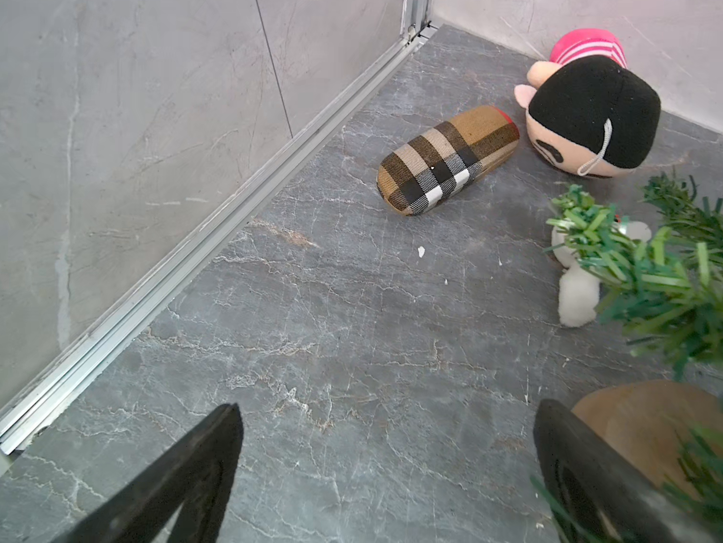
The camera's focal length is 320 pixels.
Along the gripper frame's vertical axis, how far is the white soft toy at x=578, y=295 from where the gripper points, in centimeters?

6.1 cm down

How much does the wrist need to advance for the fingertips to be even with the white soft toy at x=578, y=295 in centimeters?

14.8 cm

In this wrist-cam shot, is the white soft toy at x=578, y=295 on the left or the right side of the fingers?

right

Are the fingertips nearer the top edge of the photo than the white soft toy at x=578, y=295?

no

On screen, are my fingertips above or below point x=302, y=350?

below

